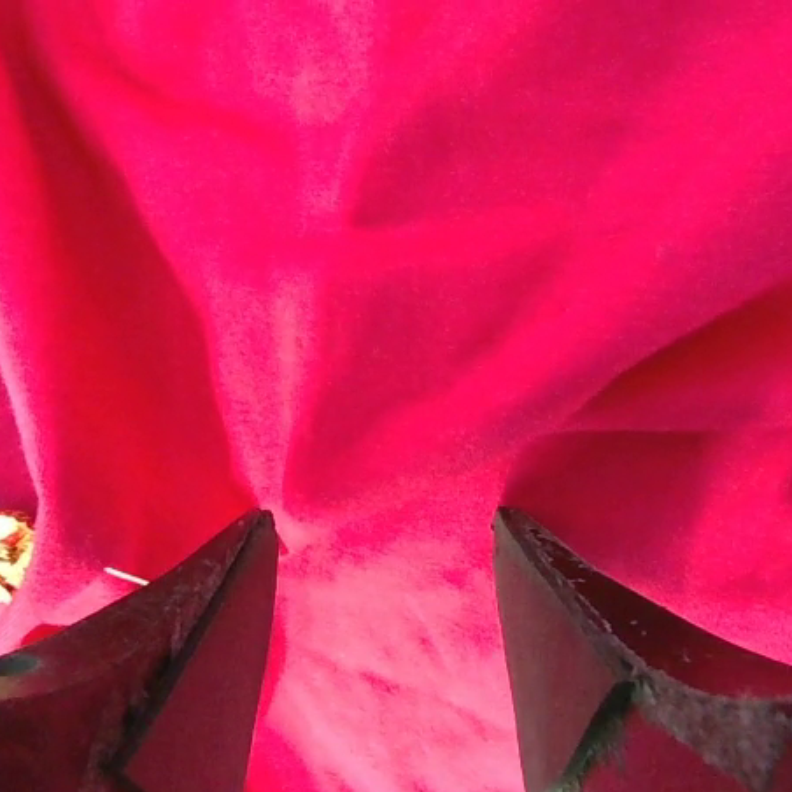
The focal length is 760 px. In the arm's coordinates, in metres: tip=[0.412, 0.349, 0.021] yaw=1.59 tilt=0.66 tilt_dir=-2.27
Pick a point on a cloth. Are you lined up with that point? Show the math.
Cloth: at (650, 270)
Where the gripper would land if it went straight down: (387, 518)
Gap right in the picture ≈ 0.043 m
Gap up in the picture ≈ 0.056 m
Picture right, in the arm's axes = (cos(yaw), sin(yaw)) = (cos(1.59), sin(1.59)) = (-0.019, 1.000)
Picture up, in the arm's axes = (-sin(yaw), cos(yaw)) = (-1.000, -0.019)
Move = gap right × picture right + gap up × picture up = 0.043 × (-0.019, 1.000) + 0.056 × (-1.000, -0.019) = (-0.057, 0.042) m
Goal = tip + move = (0.412, 0.349) + (-0.057, 0.042) = (0.355, 0.391) m
Distance to move = √((-0.057)² + 0.042²) = 0.071 m
Lined up (within 0.02 m)? 0.071 ≥ 0.02, so no
